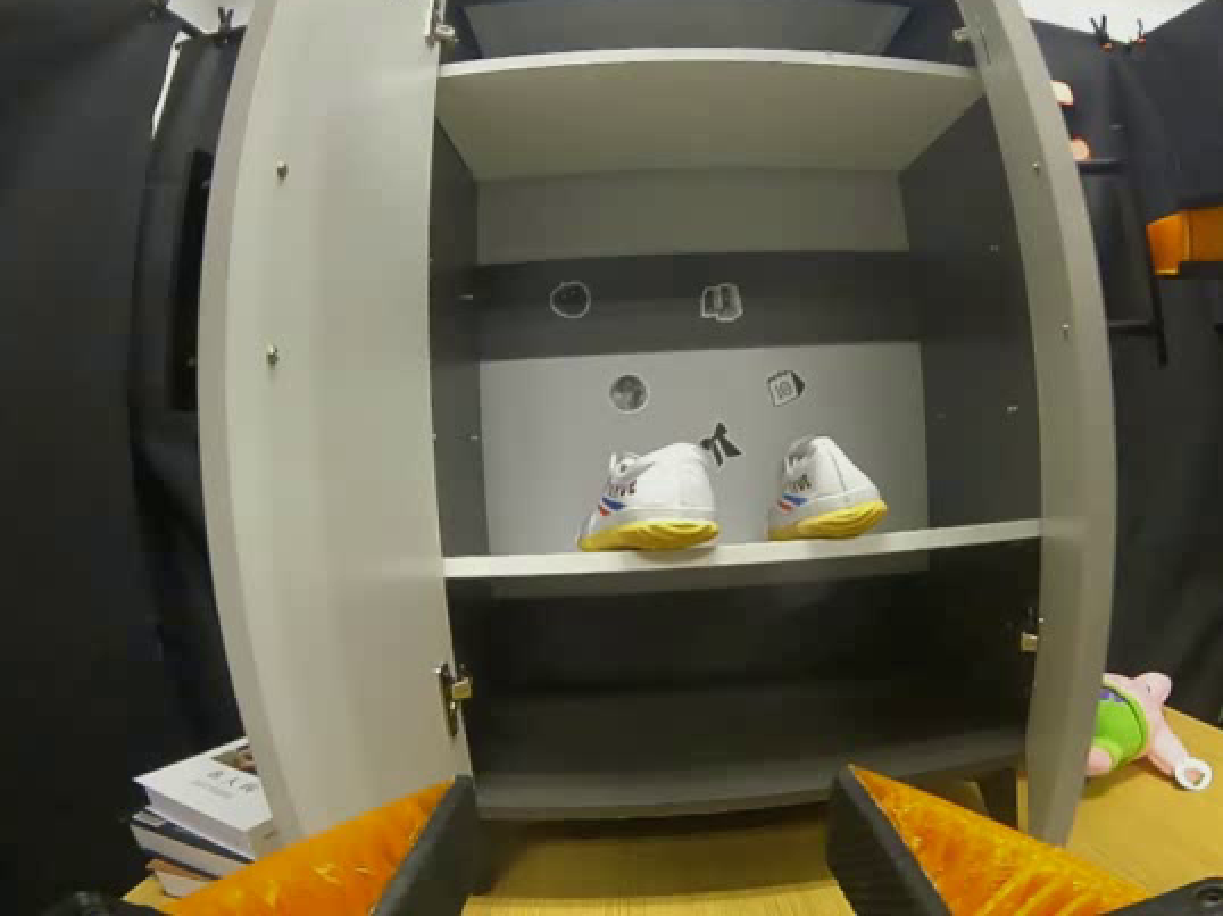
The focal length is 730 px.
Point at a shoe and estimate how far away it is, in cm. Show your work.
Position in the image: (658, 492)
Endpoints: (595, 509), (712, 490)
Apparent size = √((712 − 595)² + (509 − 490)²) = 119 px
Physical size ≈ 8.8 cm
Distance = focal length × physical size ÷ apparent size = 730 × 8.8 ÷ 119 = 54.0 cm
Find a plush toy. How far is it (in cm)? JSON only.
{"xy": [1133, 730], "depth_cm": 54.2}
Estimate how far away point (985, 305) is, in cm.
58.7
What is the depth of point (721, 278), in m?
0.72
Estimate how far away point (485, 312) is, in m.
0.71
